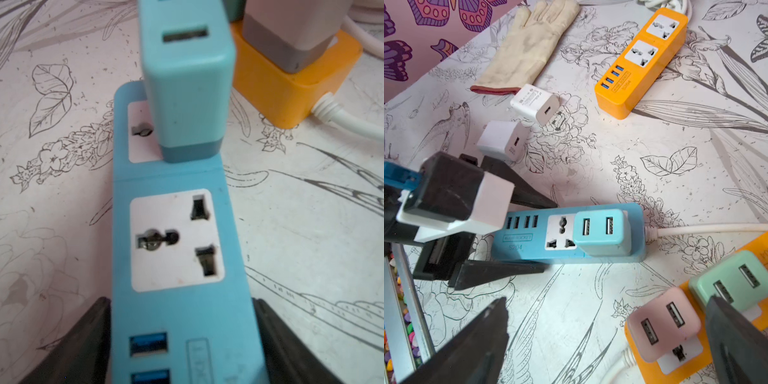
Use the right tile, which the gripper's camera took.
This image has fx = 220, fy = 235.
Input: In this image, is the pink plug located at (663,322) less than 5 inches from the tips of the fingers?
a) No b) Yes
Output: b) Yes
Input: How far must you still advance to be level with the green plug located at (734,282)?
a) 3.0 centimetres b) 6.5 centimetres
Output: a) 3.0 centimetres
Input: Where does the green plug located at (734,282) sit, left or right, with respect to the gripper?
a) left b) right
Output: b) right
